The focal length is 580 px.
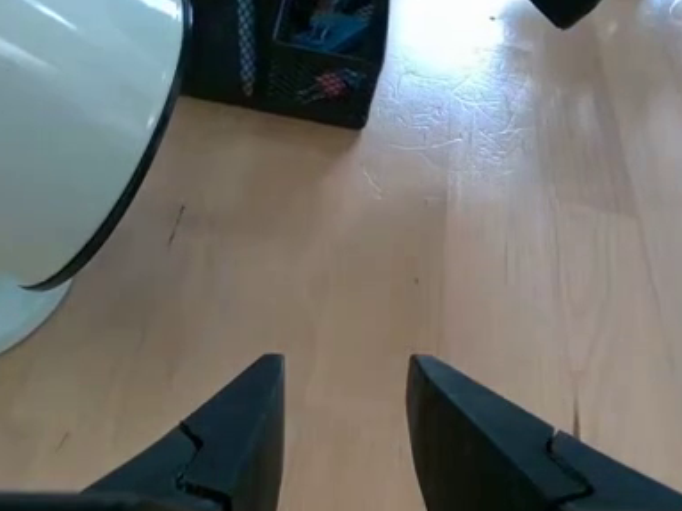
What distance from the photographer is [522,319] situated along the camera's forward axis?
0.793ft

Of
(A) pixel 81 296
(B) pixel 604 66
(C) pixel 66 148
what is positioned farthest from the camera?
(B) pixel 604 66

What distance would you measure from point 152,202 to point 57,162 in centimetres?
11.1

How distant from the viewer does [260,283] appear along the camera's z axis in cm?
22.7

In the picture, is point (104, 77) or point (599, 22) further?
point (599, 22)

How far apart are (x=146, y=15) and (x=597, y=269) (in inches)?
8.47

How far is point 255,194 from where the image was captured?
0.257 meters

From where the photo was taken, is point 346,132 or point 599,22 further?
point 599,22

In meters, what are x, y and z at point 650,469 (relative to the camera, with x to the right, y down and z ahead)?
(0.108, 0.075, 0.210)

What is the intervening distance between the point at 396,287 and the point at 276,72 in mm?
120

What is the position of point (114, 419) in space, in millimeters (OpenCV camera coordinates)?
(-74, 54, 180)

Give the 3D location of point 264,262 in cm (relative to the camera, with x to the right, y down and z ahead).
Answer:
(-3.2, 0.3, 23.4)

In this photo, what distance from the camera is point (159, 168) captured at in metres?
0.256

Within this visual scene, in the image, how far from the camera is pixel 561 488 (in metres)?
0.061

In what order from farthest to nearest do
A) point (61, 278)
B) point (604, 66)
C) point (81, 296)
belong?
point (604, 66) > point (81, 296) > point (61, 278)

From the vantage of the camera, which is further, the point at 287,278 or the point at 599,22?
the point at 599,22

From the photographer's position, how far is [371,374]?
21.1 cm

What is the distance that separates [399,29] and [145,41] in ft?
0.842

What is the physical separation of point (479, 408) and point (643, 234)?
9.60 inches

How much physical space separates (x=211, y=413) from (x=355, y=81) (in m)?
0.230

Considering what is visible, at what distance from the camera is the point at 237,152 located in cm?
27.2

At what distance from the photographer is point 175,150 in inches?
10.45

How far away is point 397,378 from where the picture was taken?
0.697ft
